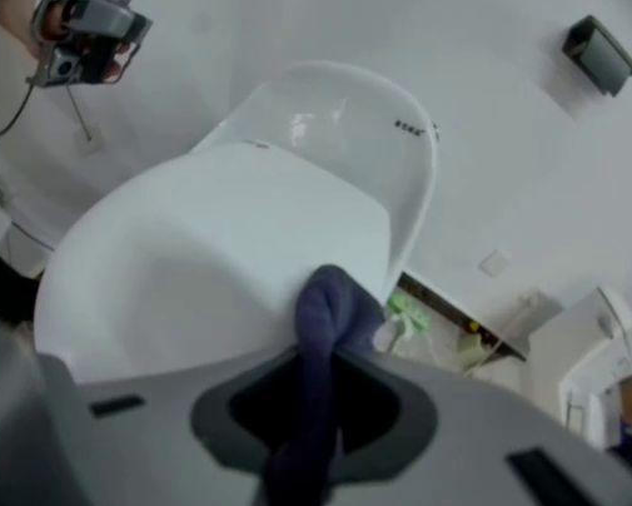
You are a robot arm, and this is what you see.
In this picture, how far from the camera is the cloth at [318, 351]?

Around 9.9 cm

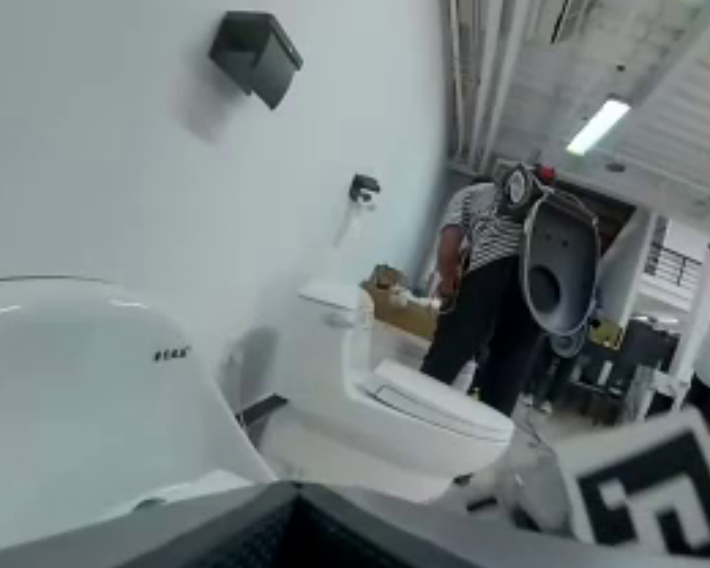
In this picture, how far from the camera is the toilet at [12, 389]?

Around 21.4 cm

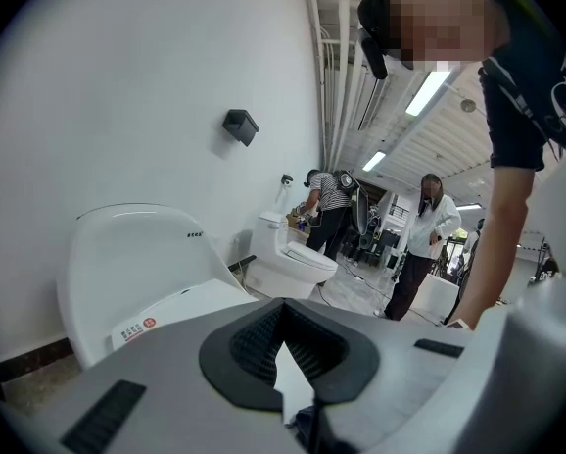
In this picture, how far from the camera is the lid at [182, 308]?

Around 24.3 cm

